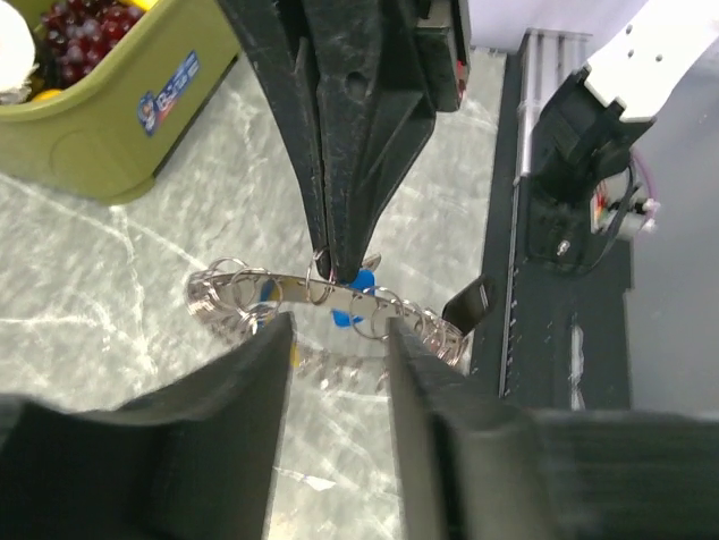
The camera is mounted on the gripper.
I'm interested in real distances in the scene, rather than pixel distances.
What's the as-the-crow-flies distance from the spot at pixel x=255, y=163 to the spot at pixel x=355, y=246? Approximately 420 mm.
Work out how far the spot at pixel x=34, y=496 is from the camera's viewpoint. Approximately 31 mm.
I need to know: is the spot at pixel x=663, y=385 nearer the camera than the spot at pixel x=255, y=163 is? Yep.
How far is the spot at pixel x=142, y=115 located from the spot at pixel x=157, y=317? Approximately 214 mm.
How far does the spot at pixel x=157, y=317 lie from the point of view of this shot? Approximately 461 mm.
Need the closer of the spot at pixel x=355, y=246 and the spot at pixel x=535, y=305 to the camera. The spot at pixel x=355, y=246.
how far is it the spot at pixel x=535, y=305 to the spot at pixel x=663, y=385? Approximately 135 mm.
